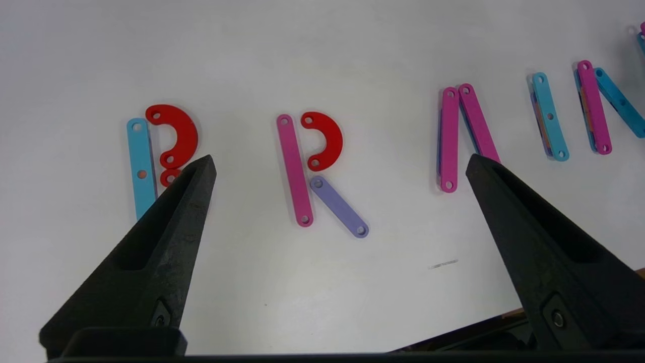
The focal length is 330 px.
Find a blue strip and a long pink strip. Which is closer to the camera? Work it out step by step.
Blue strip: pixel (144, 185), depth ≈ 33.2 cm
Long pink strip: pixel (451, 95), depth ≈ 39.9 cm
Depths: 33.2 < 39.9
Answer: blue strip
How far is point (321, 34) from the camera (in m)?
0.40
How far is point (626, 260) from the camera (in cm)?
41.2
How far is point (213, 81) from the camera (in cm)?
37.0
